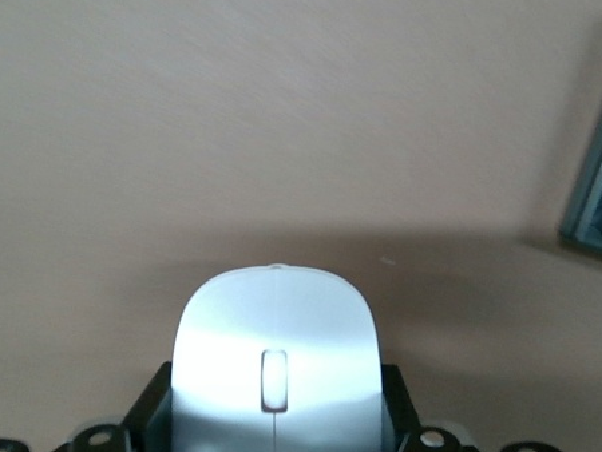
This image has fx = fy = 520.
Q: Which one is more in the foreground, the white mouse @ (277, 322) or the spot at pixel (521, 202)?
A: white mouse @ (277, 322)
Q: how far away is the spot at pixel (27, 153) from the camera in this shot
Use m. Digits only.
A: 0.187
Q: what depth is the spot at pixel (434, 340) at
Use m. Digits only.
A: 0.188
Q: What's the distance from my viewpoint to the spot at pixel (119, 241), in m? Digits only.
A: 0.189
Q: depth from camera for the spot at pixel (0, 59)
Use m. Digits only.
A: 0.182
Q: From this vantage point, how far off is the spot at pixel (250, 114), in m? Digits only.
A: 0.179
